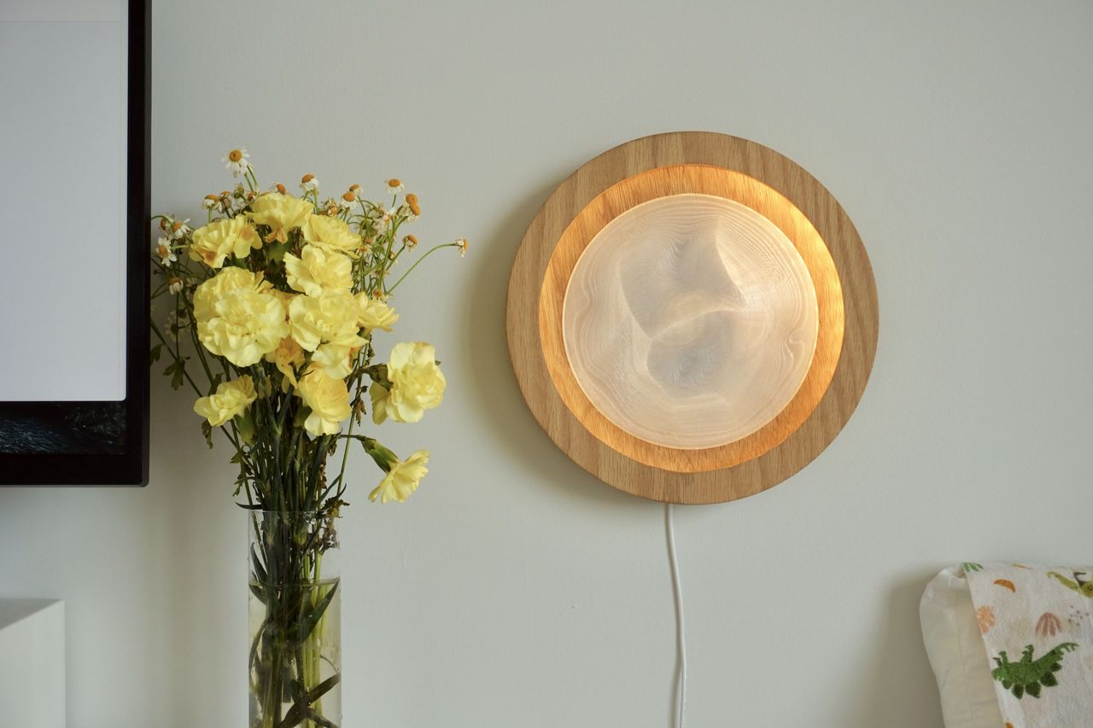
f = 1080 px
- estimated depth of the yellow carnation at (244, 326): 81cm
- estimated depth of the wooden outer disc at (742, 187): 102cm
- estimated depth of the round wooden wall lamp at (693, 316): 101cm
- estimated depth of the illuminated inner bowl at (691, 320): 101cm
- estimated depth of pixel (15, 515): 99cm
